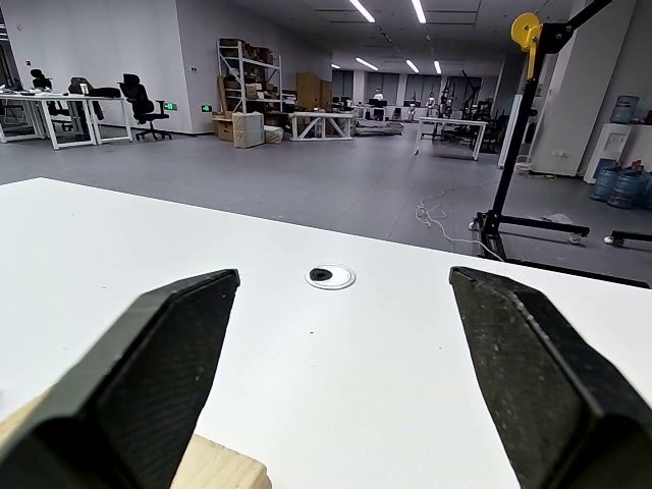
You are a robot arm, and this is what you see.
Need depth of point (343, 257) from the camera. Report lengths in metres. 0.413 m.
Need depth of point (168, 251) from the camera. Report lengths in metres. 0.404 m.
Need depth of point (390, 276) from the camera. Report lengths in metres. 0.375 m.
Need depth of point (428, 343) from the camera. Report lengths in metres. 0.273 m.
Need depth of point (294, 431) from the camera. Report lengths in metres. 0.196 m.
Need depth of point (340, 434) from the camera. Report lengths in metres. 0.195 m.
